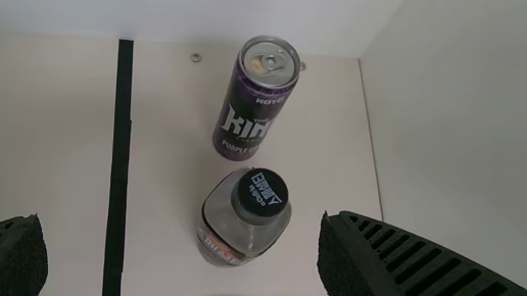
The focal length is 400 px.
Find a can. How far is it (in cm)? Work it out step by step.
Pixel: (268, 64)
Opposite edges: (228, 90), (281, 107)
Apparent size = sqrt((281 - 228)^2 + (107 - 90)^2) = 56 px
Physical size: about 5.1 cm
Depth = focal length * physical size / apparent size = 400 * 5.1 / 56 = 36.4 cm
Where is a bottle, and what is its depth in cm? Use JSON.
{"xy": [247, 210], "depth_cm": 28.4}
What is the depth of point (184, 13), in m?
0.468
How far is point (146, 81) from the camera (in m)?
0.492
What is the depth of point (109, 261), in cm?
42.0
